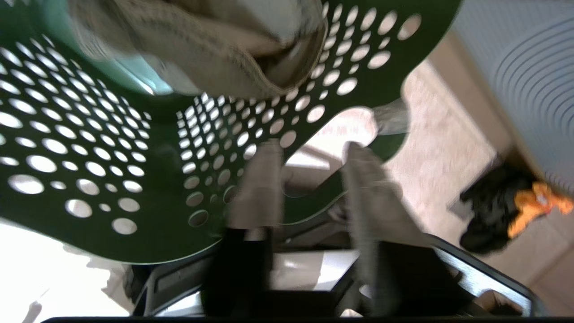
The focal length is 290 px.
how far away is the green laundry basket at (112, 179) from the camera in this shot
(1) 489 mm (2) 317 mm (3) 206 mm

(2) 317 mm

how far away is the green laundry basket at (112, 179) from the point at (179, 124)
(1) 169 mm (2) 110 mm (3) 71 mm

(1) 169 mm

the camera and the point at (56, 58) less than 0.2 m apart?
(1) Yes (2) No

(2) No

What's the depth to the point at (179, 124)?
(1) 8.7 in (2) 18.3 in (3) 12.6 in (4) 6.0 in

(2) 18.3 in

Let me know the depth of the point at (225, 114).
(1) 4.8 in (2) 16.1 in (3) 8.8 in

(2) 16.1 in

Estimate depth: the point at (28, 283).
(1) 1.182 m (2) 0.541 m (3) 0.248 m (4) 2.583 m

(2) 0.541 m

